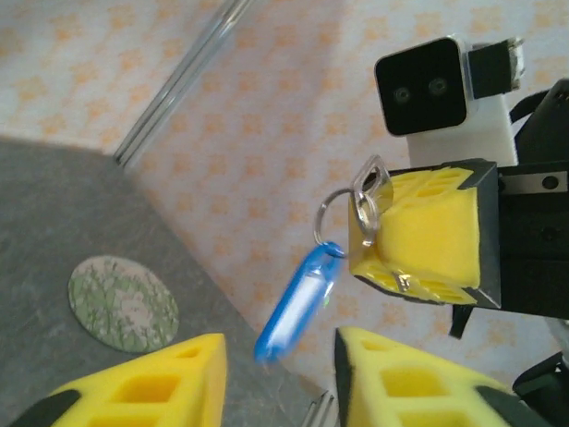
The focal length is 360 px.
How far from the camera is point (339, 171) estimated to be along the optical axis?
2.460 feet

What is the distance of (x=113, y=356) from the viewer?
47.2cm

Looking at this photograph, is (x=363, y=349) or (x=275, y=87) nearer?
(x=363, y=349)

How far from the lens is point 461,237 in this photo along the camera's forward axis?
12.1 cm

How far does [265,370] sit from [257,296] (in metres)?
0.181

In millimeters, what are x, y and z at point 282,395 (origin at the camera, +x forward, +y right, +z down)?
(661, -4, 331)

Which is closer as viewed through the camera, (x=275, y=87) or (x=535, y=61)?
(x=535, y=61)

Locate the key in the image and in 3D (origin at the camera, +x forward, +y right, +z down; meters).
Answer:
(367, 186), at (0.122, 0.028, -0.009)

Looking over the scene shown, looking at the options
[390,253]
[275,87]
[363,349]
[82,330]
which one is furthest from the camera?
[275,87]

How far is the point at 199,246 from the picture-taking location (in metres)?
0.865

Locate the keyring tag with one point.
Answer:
(299, 304)

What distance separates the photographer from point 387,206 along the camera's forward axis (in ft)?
0.412

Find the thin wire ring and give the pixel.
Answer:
(332, 209)

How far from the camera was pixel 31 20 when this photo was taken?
0.539 metres

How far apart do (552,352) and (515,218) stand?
647 mm

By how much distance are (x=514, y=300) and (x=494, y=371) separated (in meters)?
0.634

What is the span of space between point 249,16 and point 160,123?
32.2 centimetres

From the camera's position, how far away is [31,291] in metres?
0.456

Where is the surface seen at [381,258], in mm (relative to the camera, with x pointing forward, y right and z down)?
(118, 32, 14)

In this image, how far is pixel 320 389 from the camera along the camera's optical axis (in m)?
0.781
